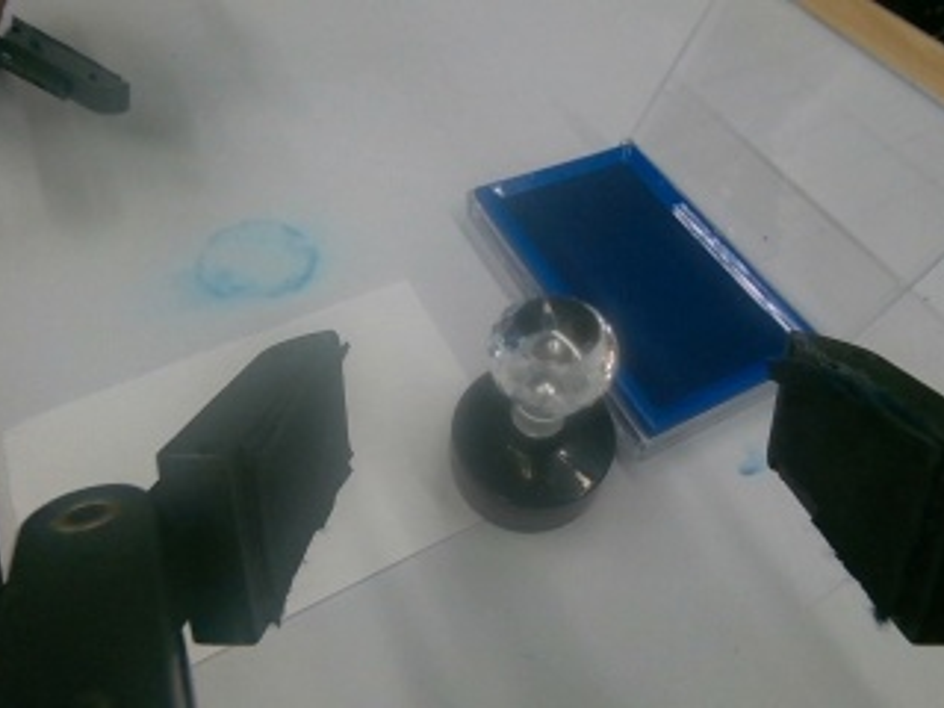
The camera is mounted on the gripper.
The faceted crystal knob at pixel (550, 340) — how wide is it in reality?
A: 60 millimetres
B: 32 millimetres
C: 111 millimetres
B: 32 millimetres
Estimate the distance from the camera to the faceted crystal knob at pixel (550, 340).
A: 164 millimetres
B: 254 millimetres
A: 164 millimetres
